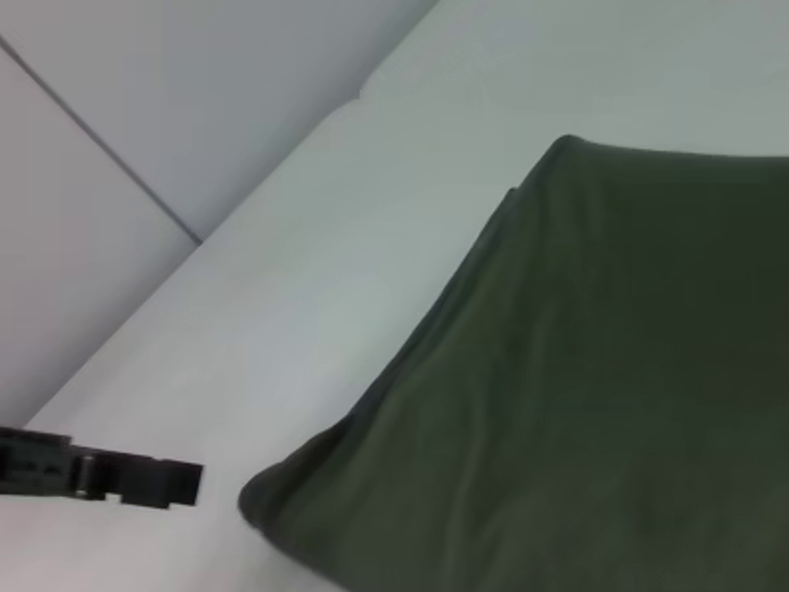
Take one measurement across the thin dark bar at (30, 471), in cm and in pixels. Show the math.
Actual span: about 2.3 cm
Opposite edges: (27, 495), (37, 432)
Apparent span = sqrt((37 - 27)^2 + (495 - 432)^2) = 64 px
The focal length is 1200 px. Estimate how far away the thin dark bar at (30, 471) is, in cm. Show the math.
Depth = focal length * actual span / apparent span = 1200 * 2.3 / 64 = 43.1 cm
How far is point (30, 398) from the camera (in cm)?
84.7
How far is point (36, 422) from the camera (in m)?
0.83
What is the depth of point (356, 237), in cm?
73.0
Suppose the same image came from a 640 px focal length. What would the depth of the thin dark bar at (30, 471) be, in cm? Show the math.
Depth = focal length * actual span / apparent span = 640 * 2.3 / 64 = 23.0 cm
